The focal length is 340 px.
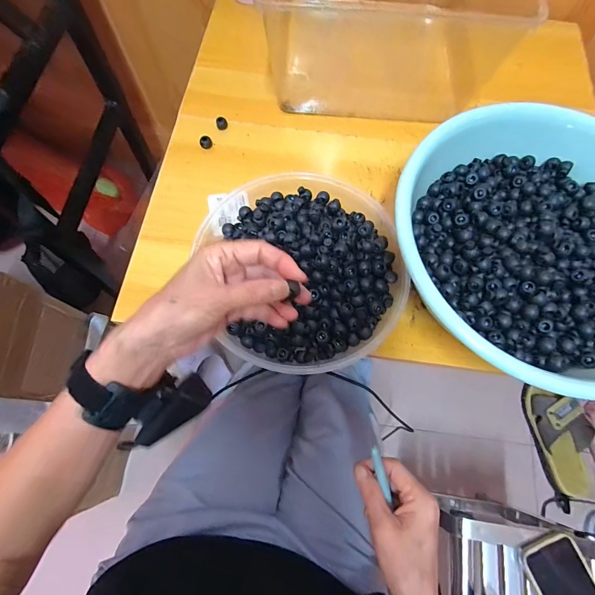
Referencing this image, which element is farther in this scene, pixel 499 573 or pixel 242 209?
pixel 499 573

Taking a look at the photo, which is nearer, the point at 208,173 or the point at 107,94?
the point at 208,173

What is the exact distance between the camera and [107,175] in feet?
3.082

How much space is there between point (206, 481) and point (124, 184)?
2.939 ft

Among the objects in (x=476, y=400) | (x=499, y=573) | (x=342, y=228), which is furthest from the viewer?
(x=476, y=400)

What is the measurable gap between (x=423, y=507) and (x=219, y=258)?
0.278 m

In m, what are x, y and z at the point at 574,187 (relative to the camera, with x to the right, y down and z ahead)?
(0.313, -0.124, 0.382)

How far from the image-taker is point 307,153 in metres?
0.463

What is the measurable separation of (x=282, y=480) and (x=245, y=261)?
35.6 cm

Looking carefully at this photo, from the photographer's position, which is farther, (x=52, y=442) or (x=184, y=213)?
(x=184, y=213)

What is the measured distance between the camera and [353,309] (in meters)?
0.356

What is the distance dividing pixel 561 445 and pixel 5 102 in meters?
1.222

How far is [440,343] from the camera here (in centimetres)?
36.7

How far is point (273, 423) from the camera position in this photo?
50.9 cm

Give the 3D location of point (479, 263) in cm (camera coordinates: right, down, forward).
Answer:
(18.3, -3.4, 34.1)

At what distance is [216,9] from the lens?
0.555m

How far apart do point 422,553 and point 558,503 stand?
72.5 cm

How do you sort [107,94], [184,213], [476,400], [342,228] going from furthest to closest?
[476,400]
[107,94]
[184,213]
[342,228]

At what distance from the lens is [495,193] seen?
389mm

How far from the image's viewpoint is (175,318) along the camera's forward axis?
0.757 feet

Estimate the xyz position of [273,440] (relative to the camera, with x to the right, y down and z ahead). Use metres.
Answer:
(-0.035, 0.208, 0.490)

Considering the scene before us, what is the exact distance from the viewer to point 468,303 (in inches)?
13.01

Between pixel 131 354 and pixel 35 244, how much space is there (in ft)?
1.590
